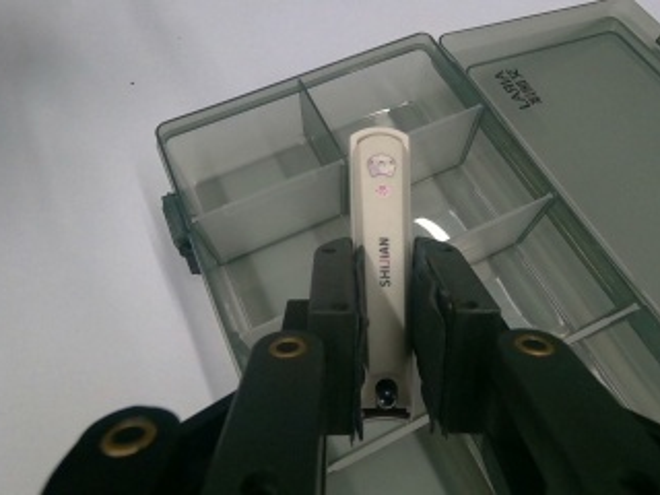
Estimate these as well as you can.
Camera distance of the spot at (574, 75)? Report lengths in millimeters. ~239 mm
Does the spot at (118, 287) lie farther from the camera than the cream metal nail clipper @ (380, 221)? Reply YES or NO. YES
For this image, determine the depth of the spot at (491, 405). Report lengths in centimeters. ~7.1 cm
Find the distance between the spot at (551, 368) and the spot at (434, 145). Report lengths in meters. ~0.145 m
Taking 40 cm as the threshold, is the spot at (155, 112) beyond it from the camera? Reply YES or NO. NO
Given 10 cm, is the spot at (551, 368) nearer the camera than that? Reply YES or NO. YES
